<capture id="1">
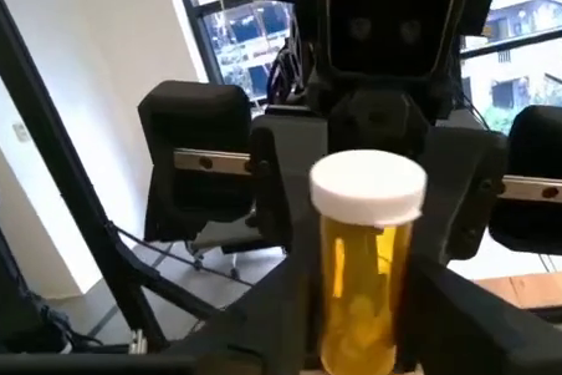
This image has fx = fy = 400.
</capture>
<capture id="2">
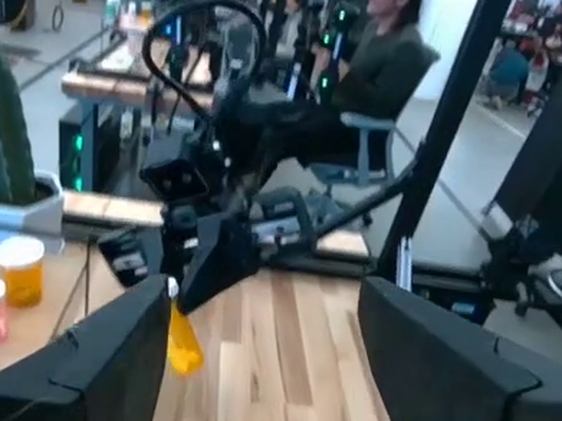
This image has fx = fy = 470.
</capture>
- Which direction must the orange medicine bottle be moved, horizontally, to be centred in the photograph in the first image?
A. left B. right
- A
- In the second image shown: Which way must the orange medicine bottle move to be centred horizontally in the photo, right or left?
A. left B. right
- B
